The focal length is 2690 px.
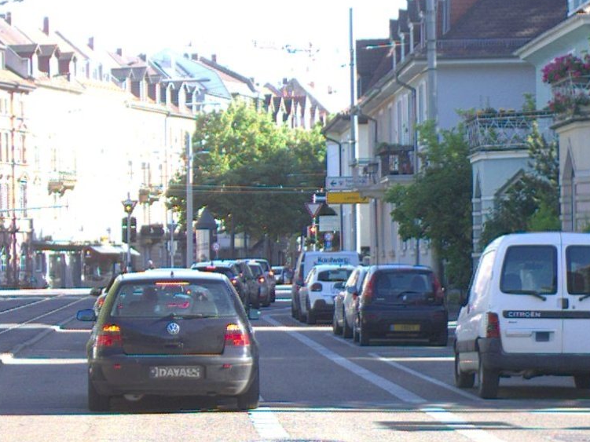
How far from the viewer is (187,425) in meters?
24.2

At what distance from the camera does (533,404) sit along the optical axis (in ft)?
89.8

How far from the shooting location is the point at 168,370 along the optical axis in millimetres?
25469

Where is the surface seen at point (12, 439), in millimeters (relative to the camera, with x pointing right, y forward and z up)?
(-2354, 22352, -1808)

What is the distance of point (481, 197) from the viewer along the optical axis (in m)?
71.6

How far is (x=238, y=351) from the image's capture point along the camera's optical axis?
84.7 ft

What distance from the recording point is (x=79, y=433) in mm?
23158

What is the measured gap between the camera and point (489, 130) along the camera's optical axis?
7497 centimetres

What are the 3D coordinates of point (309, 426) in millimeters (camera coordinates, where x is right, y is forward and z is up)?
(130, 23929, -1821)

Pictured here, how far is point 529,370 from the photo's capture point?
28898 mm

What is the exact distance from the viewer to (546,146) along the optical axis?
67.5 metres

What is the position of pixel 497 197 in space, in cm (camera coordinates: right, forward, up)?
(530, 7070, 61)
